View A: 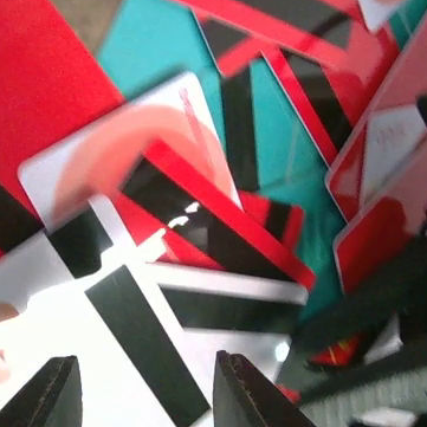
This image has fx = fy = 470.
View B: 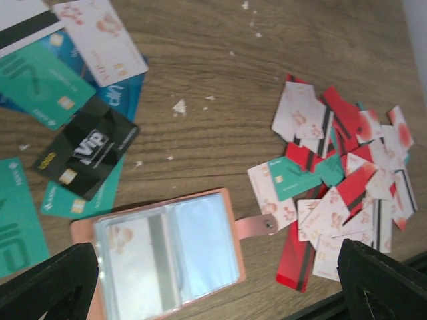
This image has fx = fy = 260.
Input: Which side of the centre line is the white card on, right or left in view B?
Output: right
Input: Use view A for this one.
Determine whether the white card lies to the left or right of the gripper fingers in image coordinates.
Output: left
